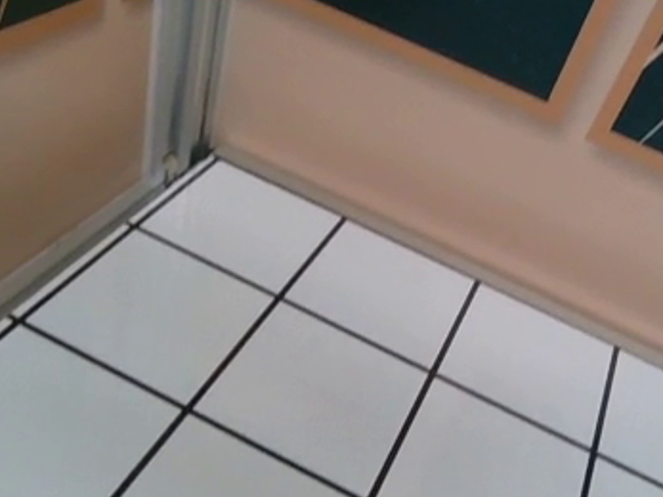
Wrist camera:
<question>Depth-wise, pixel (138,333) or pixel (513,312): which comes first?</question>
<answer>pixel (138,333)</answer>
<question>If you stretched a string from pixel (27,471) straight to pixel (549,476), how long would it be?</question>
<answer>10.1 inches</answer>
<question>I'd like the distance from the camera to pixel (549,476).</question>
<answer>15.2 inches</answer>
<question>What's the z-distance of pixel (526,20) from the camera?</question>
<answer>17.7 inches</answer>
<question>Tell me: pixel (27,471) or pixel (62,350), which is nearer the camera?</question>
<answer>pixel (27,471)</answer>
<question>How far is pixel (612,299) from where the picture was taken?</question>
<answer>20.0 inches</answer>
<question>need distance pixel (138,333) to pixel (612,299)</question>
<answer>12.3 inches</answer>
<question>how far between pixel (526,20) and pixel (62,350)</question>
<answer>12.5 inches</answer>
